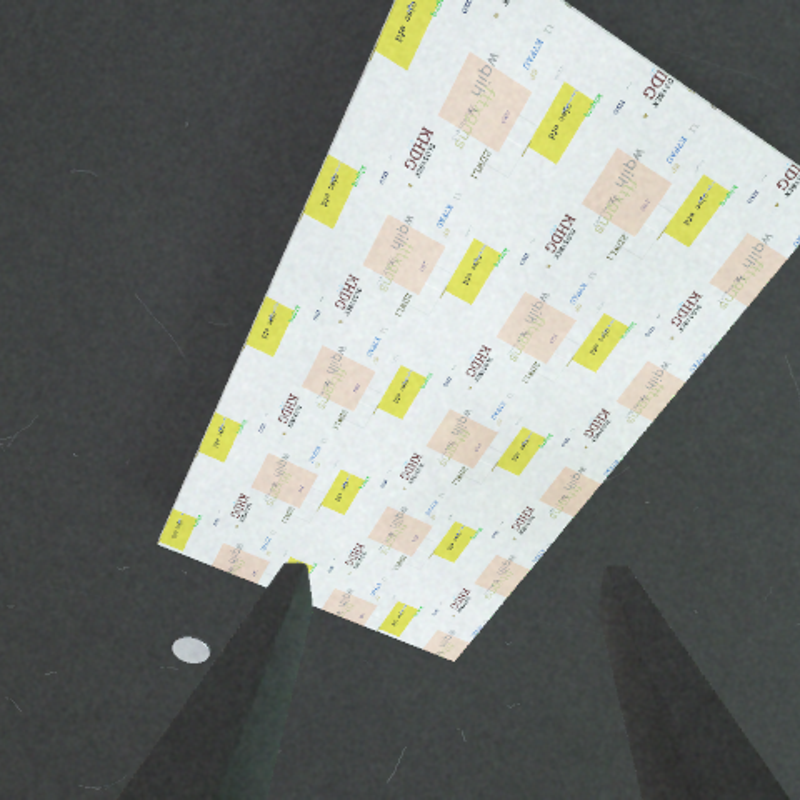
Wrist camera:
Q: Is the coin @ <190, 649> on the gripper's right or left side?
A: Left.
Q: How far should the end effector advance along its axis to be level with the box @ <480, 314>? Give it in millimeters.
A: Around 103 mm.
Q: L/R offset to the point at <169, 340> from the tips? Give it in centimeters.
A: Left: 12.1 cm.
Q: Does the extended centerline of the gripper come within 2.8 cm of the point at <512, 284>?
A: No.
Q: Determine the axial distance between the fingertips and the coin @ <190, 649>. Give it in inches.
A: Around 5.2 in.
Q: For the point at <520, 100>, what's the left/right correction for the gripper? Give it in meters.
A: Right: 0.019 m.
